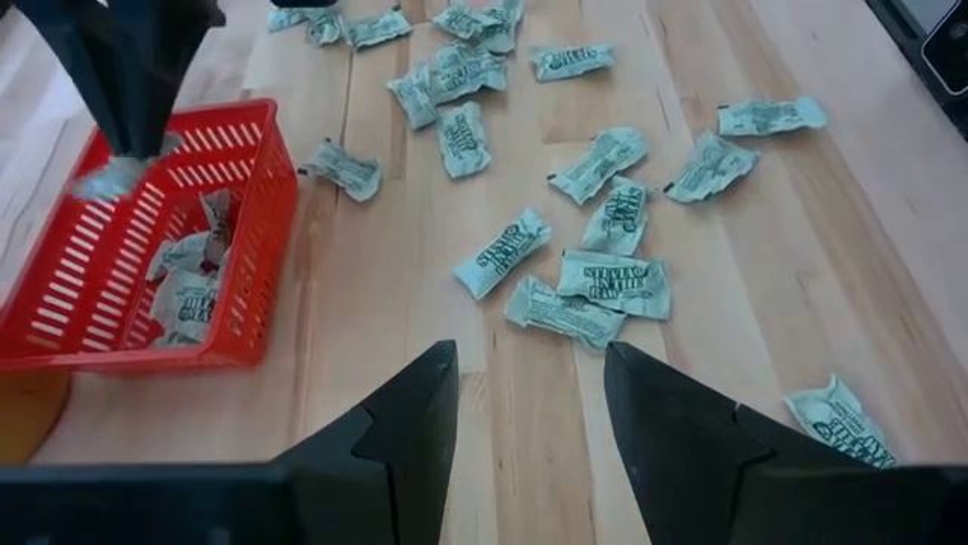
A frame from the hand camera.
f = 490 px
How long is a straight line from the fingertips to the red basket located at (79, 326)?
26.6 cm in a straight line.
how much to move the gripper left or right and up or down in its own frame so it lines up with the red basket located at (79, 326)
Shift 22.4 cm to the left and 5.5 cm down.
